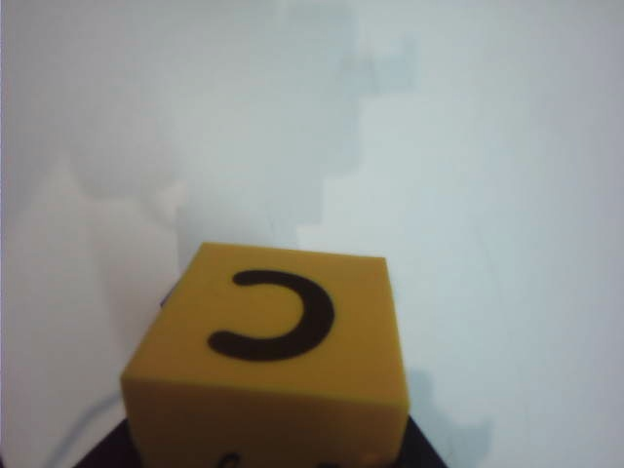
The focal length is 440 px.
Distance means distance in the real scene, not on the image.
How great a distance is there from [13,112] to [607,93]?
11.34 inches

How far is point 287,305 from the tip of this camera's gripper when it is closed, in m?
0.02

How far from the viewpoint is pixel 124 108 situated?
19.7 centimetres

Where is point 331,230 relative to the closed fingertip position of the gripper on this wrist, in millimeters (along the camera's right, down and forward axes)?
(15, -38, 118)

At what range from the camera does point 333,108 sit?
0.696ft

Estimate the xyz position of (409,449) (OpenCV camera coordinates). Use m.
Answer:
(0.017, 0.039, 0.081)

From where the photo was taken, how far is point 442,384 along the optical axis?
225 mm

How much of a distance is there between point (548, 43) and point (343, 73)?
110 millimetres

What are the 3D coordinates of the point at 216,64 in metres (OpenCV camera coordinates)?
(-0.046, -0.077, 0.203)

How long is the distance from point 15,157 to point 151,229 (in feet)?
0.21

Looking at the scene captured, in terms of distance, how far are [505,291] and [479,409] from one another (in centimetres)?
6.3

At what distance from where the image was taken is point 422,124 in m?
0.22

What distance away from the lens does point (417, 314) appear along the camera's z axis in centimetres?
22.2

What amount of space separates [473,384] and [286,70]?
0.596ft

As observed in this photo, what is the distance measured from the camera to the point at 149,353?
8.2 centimetres

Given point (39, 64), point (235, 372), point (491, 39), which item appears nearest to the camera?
point (235, 372)

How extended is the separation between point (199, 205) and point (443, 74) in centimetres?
13.5

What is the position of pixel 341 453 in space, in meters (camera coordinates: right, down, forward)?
(0.004, 0.040, 0.081)

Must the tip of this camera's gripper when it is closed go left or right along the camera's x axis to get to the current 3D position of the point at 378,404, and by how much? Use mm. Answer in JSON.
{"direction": "right", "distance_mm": 19}

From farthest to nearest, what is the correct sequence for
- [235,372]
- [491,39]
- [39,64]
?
[491,39], [39,64], [235,372]

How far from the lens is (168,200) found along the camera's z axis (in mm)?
201

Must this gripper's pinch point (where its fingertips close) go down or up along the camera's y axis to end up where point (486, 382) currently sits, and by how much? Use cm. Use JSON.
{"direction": "down", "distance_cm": 4.0}

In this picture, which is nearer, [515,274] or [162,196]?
[162,196]

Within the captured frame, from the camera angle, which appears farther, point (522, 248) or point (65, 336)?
point (522, 248)

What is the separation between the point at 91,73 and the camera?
19.5cm

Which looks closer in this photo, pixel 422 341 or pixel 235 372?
pixel 235 372

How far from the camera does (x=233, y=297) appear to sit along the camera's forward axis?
9.9cm
